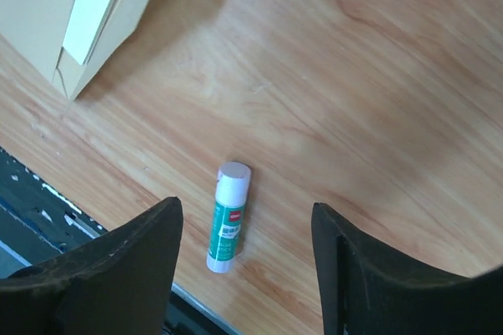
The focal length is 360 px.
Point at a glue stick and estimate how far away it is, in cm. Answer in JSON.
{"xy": [234, 172], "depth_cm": 22.0}
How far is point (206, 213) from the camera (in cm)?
25.9
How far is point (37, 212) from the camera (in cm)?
33.0
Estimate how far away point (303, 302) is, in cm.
26.6
